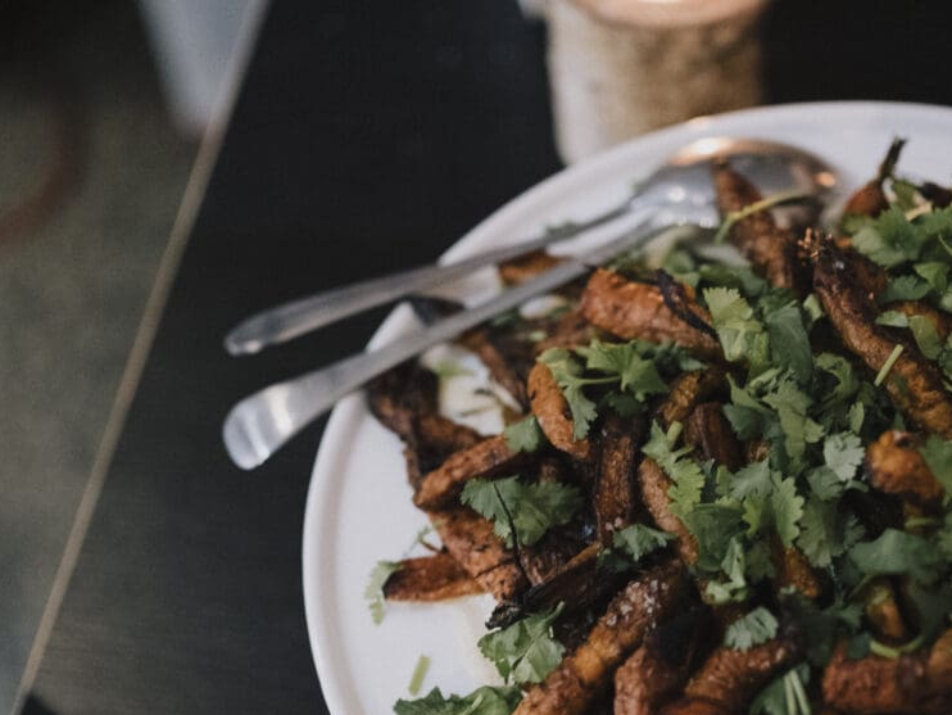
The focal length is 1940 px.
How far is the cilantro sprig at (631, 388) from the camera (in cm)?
52.8
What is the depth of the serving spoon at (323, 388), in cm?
58.9
